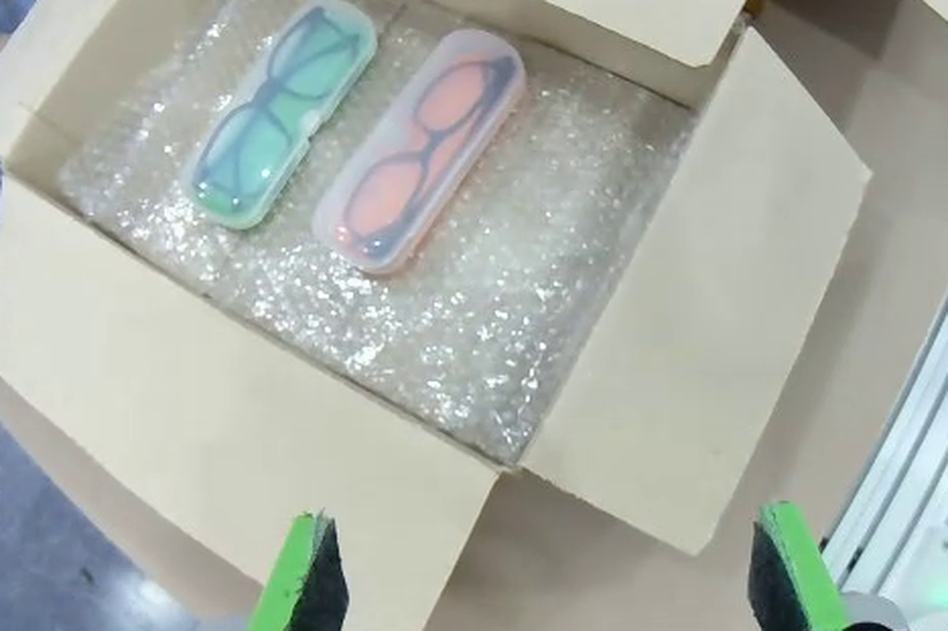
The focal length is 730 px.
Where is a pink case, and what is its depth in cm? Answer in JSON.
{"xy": [427, 149], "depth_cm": 41.8}
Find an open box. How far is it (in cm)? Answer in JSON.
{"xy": [216, 414], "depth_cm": 32.9}
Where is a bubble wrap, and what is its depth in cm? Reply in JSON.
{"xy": [500, 303], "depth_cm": 42.5}
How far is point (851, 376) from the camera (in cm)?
41.3
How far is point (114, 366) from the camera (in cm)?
34.3
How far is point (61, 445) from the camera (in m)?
0.412
